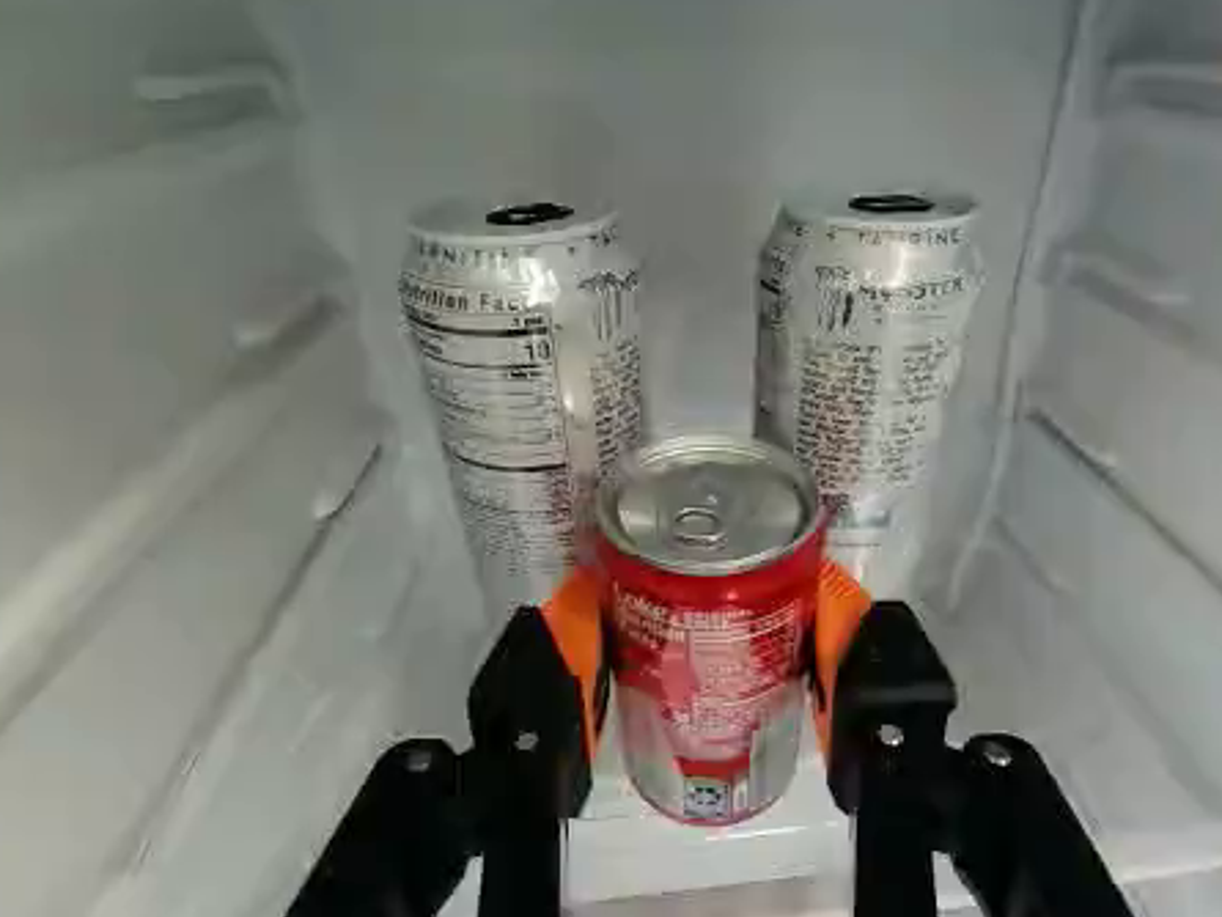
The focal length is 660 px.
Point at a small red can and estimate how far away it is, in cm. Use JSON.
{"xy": [712, 520], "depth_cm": 15.1}
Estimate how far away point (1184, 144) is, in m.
0.271
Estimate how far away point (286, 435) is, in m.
0.275
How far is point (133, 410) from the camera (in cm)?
19.6
